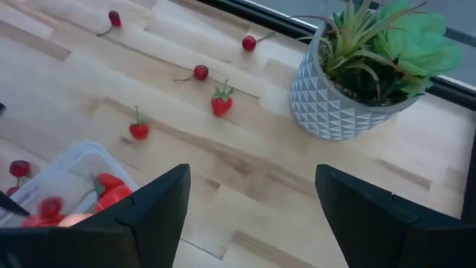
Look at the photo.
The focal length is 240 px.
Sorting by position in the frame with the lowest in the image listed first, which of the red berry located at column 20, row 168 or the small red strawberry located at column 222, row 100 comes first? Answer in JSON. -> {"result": "the red berry"}
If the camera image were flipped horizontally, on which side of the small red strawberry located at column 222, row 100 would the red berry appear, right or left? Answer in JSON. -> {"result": "right"}
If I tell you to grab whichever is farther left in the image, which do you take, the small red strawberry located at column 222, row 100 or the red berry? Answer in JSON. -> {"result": "the red berry"}
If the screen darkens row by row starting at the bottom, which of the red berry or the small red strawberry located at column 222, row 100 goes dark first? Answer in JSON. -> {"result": "the red berry"}
